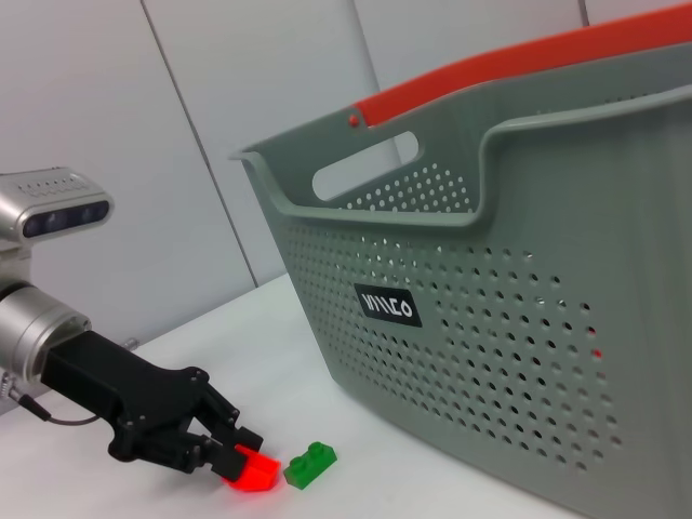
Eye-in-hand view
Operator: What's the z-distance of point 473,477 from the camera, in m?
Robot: 0.367 metres
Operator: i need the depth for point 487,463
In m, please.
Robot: 0.351 metres
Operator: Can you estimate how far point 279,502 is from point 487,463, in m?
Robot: 0.135 metres
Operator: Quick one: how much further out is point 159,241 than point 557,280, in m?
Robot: 0.514 metres
